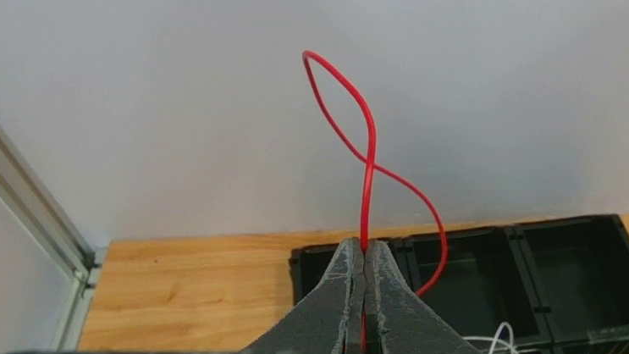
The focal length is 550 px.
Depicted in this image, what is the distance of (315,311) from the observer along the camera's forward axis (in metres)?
0.10

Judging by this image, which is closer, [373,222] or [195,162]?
[195,162]

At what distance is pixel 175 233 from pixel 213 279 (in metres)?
0.09

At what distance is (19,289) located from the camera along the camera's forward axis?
2.120 feet

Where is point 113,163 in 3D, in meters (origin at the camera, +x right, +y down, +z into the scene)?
(-0.218, -0.015, 0.623)

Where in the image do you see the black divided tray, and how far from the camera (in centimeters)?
(581, 273), 61.8 centimeters

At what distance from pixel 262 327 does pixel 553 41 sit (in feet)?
1.40

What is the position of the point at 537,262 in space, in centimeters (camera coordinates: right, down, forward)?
(26.9, 10.2, 63.6)

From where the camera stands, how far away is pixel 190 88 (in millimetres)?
540

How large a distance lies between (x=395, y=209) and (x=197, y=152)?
24.2cm

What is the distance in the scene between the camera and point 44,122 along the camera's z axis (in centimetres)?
58.0

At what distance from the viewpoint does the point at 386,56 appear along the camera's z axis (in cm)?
50.4

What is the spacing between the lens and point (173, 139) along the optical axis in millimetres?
593

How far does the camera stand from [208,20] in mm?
485

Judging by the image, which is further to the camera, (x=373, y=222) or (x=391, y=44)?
(x=373, y=222)

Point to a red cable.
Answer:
[367,160]

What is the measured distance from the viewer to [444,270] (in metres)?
0.64

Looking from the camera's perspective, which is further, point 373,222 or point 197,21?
point 373,222

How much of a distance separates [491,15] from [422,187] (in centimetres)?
23.1
